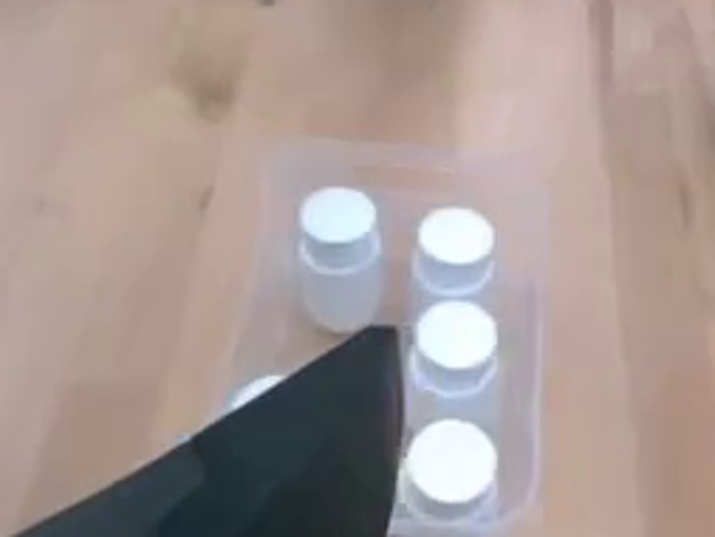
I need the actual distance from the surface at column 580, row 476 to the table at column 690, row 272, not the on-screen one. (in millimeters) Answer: Roughly 151 mm
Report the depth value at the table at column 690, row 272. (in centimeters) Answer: Roughly 51.8 cm
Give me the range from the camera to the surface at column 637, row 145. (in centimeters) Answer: Roughly 58.2 cm
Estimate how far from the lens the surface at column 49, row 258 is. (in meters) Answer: Roughly 0.532 m
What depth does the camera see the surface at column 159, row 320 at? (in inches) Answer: Roughly 19.9 in
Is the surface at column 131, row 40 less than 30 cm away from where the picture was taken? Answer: Nope
